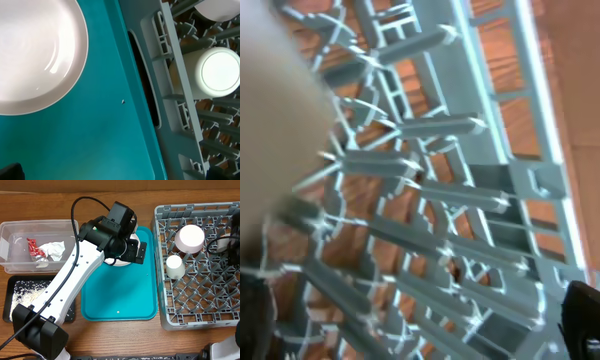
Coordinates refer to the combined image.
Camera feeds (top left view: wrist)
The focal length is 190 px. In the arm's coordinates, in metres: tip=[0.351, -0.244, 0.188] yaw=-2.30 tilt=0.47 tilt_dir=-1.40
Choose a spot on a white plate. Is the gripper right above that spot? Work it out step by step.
White plate: pixel (4, 53)
Going straight down, the gripper lands at: (75, 117)
Error right in the image ≈ -0.087 m
Error up in the image ≈ 0.086 m
Image right, in the arm's axes = (cos(yaw), sin(yaw)) = (cos(-2.30), sin(-2.30)) = (-0.666, -0.746)
Image up, in the arm's axes = (-sin(yaw), cos(yaw)) = (0.746, -0.666)
Move = error right × image right + error up × image up = -0.087 × (-0.666, -0.746) + 0.086 × (0.746, -0.666) = (0.122, 0.008) m
New position = tip + move = (0.351, -0.244) + (0.122, 0.008) = (0.473, -0.236) m
Distance to move = √(0.122² + 0.008²) = 0.122 m
Lined up (within 0.02 m)? 0.122 ≥ 0.02, so no
